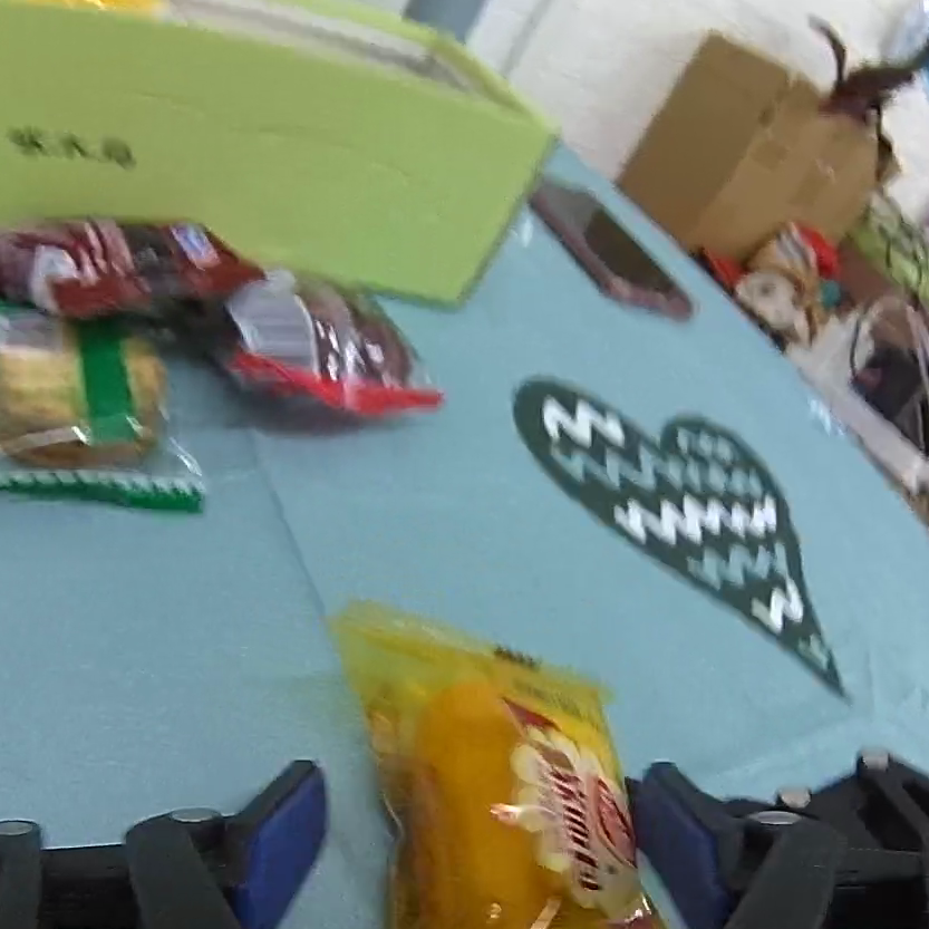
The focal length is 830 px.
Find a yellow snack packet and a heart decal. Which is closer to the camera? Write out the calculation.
Yellow snack packet: at (519, 898), depth ≈ 12.3 cm
Heart decal: at (686, 495), depth ≈ 33.0 cm
Depths: 12.3 < 33.0
Closer: yellow snack packet
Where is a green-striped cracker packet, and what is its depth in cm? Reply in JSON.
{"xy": [73, 395], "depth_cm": 18.8}
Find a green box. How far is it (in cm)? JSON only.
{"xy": [327, 133], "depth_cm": 26.2}
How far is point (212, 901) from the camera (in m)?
0.08
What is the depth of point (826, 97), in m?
0.74
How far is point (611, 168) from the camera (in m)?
0.92
